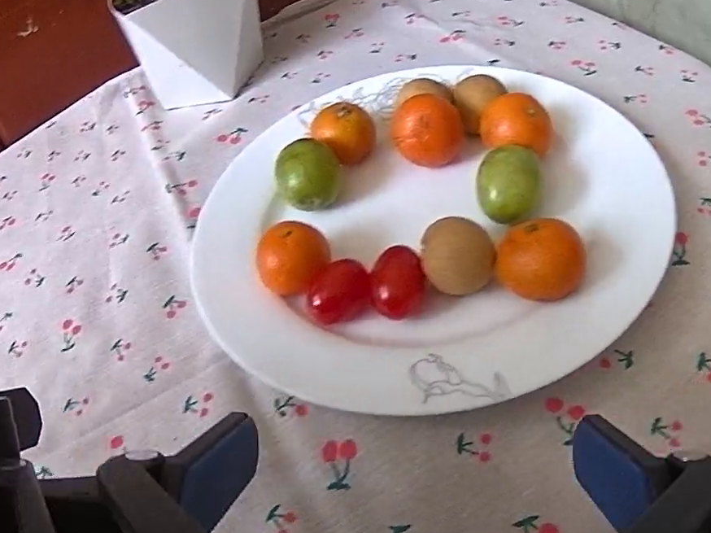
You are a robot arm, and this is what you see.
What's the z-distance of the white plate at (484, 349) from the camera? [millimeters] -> 197 millimeters
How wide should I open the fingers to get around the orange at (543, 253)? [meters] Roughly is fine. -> 0.03 meters
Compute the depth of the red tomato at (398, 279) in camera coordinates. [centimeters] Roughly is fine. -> 21 centimeters
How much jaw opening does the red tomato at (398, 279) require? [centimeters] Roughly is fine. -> 2 centimeters
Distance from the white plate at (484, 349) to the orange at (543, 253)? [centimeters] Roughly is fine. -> 4 centimeters
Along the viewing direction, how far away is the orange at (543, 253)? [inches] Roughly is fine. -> 8 inches
